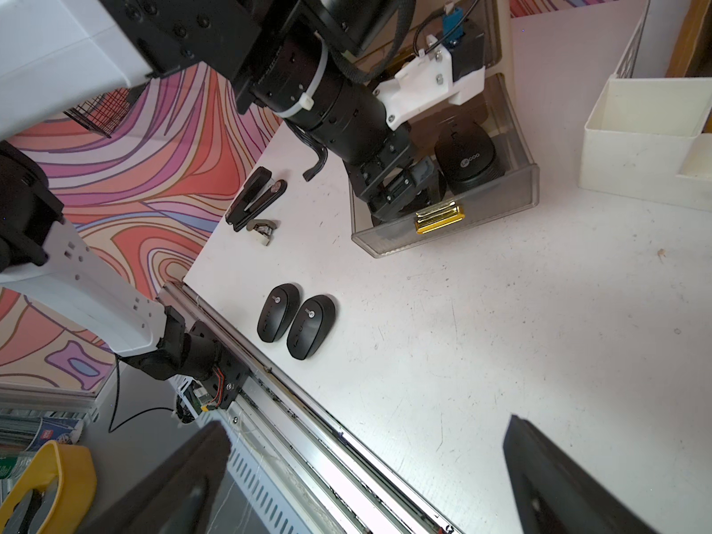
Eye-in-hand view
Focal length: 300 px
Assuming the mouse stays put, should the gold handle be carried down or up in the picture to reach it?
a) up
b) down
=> b
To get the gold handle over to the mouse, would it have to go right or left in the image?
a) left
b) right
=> a
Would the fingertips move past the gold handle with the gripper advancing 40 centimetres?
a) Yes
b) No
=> a
